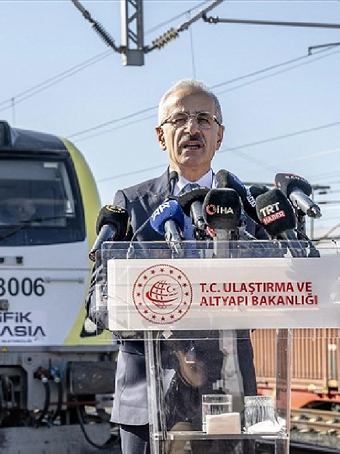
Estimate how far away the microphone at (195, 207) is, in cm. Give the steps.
Edges: (195, 186), (194, 232)
Real span across the view ≈ 11.2 cm
Span in pixels = √((195 − 194)² + (232 − 186)²) = 46 px
Focal length ≈ 1200 px
Depth = focal length × real span / span in pixels = 1200 × 11.2 / 46 = 292.2 cm
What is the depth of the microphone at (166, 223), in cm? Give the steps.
Edges: (172, 199), (173, 252)
Real span across the view ≈ 13.7 cm
Span in pixels = √((173 − 172)² + (252 − 199)²) = 53 px
Depth = focal length × real span / span in pixels = 1200 × 13.7 / 53 = 310.2 cm
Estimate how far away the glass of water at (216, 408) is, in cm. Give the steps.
Edges: (204, 394), (204, 426)
Real span across the view ≈ 7.6 cm
Span in pixels = 426 − 394 = 32 px
Depth = focal length × real span / span in pixels = 1200 × 7.6 / 32 = 285.0 cm
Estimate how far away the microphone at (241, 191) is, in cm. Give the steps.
Edges: (215, 176), (256, 213)
Real span across the view ≈ 14.2 cm
Span in pixels = √((256 − 215)² + (213 − 176)²) = 55 px
Depth = focal length × real span / span in pixels = 1200 × 14.2 / 55 = 309.8 cm
